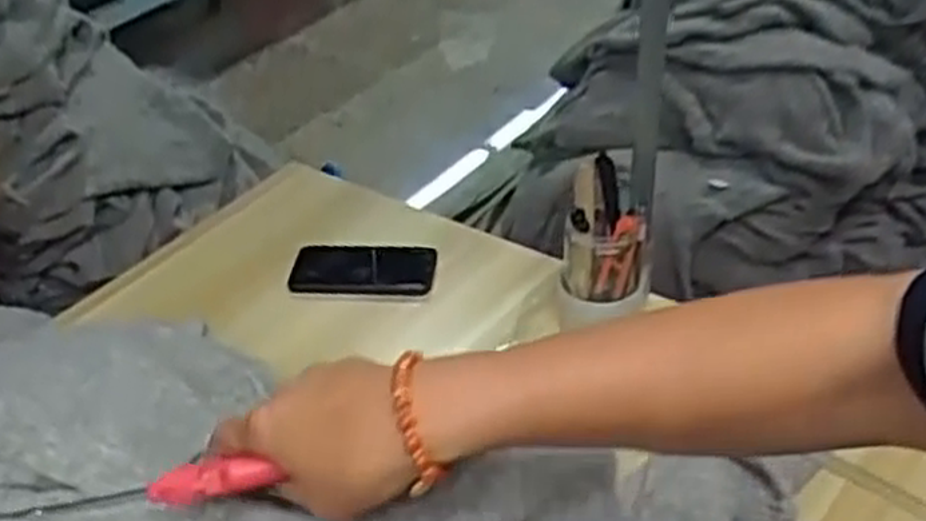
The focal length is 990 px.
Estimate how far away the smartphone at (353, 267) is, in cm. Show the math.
Edge pixels: (291, 269), (435, 273)
Real size across the line of sight ≈ 15.7 cm
Size in the image = sqrt((435 - 291)^2 + (273 - 269)^2) = 144 px
Distance = focal length * real size / size in the image = 990 * 15.7 / 144 = 107.9 cm
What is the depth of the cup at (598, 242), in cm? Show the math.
Edge pixels: (602, 152), (602, 322)
Real size across the line of sight ≈ 16.0 cm
Size in the image = 322 - 152 = 170 px
Distance = focal length * real size / size in the image = 990 * 16.0 / 170 = 93.2 cm
